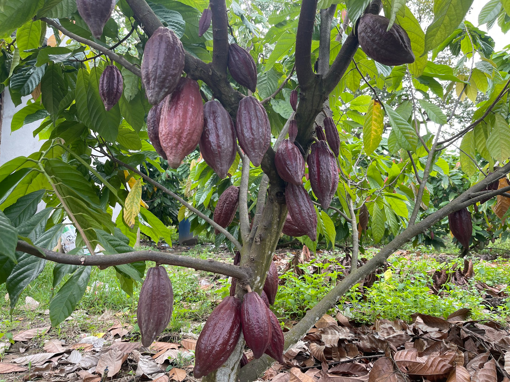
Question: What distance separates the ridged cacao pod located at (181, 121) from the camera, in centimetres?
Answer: 89.6

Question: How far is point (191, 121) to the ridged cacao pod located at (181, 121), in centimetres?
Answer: 2.3

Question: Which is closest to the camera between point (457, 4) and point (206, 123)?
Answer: point (457, 4)

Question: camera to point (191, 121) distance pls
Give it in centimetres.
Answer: 90.8

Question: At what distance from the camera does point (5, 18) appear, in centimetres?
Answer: 91.8

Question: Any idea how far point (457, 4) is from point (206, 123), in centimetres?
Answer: 53.1

